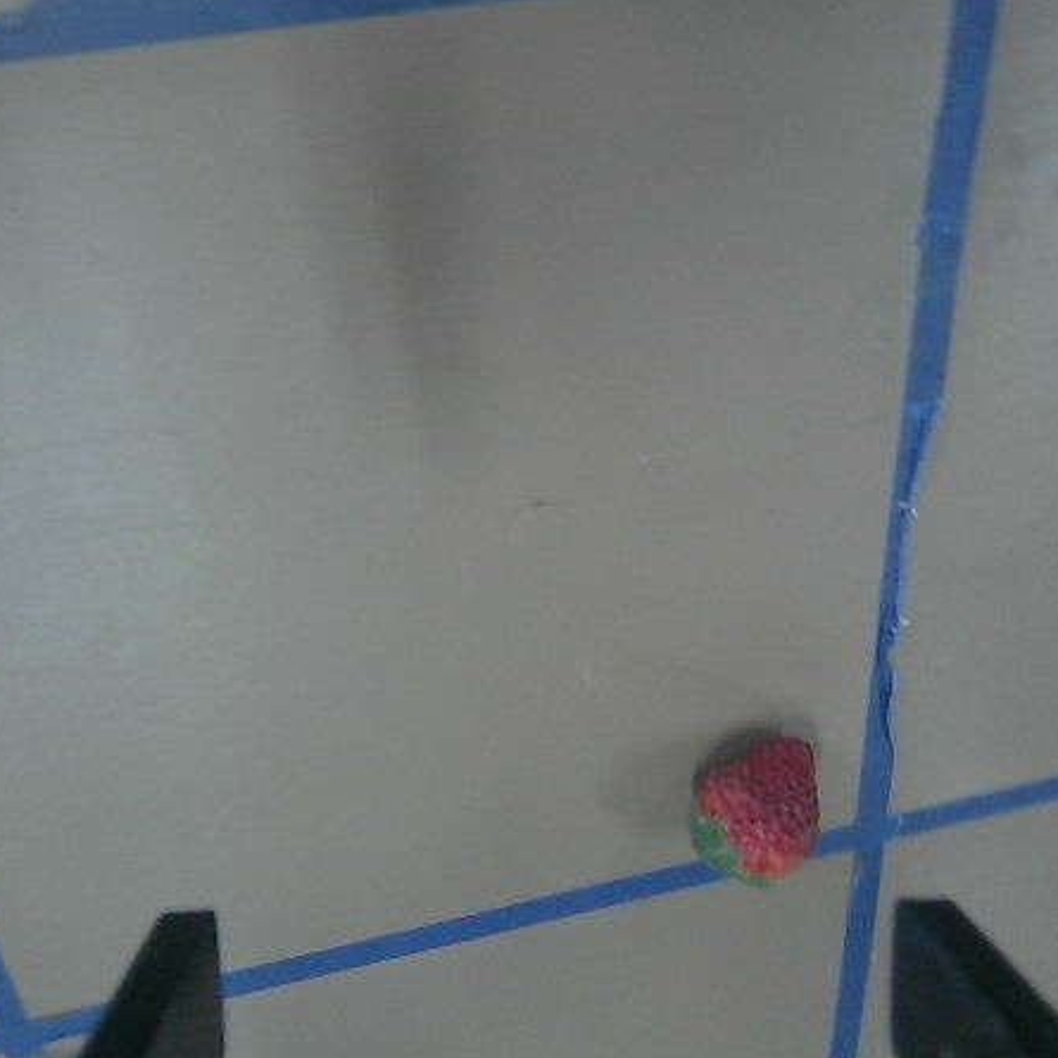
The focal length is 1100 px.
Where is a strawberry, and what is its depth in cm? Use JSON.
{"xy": [754, 814], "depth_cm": 27.3}
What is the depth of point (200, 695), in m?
0.253
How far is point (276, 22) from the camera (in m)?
0.191
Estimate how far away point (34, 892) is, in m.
0.271
